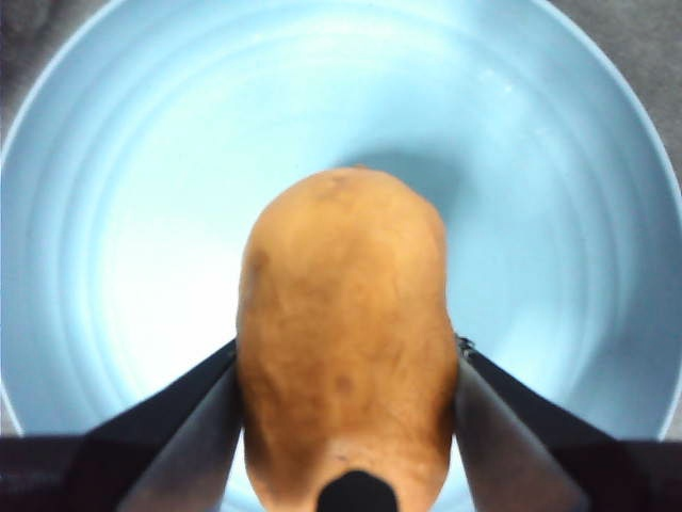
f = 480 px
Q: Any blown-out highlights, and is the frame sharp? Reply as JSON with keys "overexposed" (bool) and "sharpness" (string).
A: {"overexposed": true, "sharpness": "slightly soft"}
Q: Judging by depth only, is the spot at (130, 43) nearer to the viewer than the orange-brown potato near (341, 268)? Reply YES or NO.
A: NO
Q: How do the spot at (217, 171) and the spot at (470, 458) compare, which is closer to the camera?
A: The spot at (470, 458)
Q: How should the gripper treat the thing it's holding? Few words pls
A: Firm but gentle, avoid crushing it
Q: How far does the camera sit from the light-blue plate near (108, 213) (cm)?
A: 15.5 cm
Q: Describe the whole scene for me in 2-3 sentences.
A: An orange-brown, potato-like object sits between dark gripper fingers at the bottom of the view. Behind it is a round light-blue dish with a raised rim and faint concentric rings. The dish rests on a dark grey-brown surface visible at the corners.
